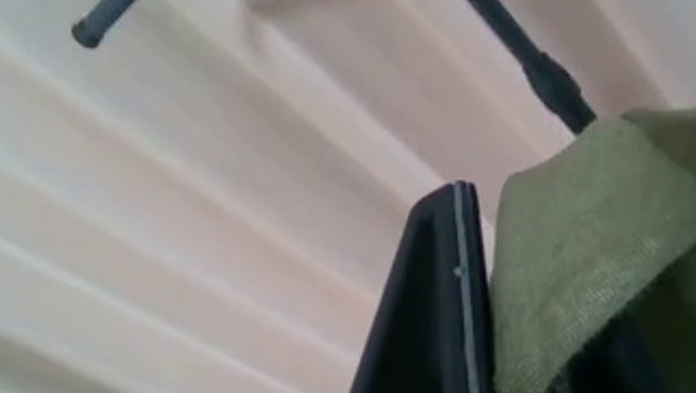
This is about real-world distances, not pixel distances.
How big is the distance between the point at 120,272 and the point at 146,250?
0.237 ft

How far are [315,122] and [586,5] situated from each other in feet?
1.18

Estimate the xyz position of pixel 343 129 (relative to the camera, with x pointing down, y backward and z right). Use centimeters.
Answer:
(-8.3, -90.6, -0.3)

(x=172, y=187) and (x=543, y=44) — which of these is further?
(x=172, y=187)

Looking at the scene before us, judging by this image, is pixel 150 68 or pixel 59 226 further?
pixel 59 226

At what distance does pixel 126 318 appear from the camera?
122.6cm

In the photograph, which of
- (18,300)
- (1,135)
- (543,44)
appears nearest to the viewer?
(543,44)

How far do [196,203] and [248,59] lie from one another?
250mm

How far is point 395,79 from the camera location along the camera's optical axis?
84.5cm

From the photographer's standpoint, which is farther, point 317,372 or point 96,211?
point 317,372

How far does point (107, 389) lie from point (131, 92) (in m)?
0.69

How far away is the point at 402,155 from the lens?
89.5cm

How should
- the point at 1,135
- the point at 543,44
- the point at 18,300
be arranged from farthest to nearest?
the point at 18,300 → the point at 1,135 → the point at 543,44

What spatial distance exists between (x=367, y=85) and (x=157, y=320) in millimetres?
615

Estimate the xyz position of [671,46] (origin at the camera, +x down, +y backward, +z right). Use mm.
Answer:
(-173, -793, 370)

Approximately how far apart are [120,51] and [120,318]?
53.0 cm

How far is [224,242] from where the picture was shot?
3.529ft

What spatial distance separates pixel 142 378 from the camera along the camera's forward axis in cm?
135.8

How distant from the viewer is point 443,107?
877 millimetres

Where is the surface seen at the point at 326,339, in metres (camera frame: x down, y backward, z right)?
(0.246, -1.230, -0.035)

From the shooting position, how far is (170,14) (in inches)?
33.18

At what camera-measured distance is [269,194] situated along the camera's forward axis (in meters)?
1.00

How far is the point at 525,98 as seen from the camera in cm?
85.6
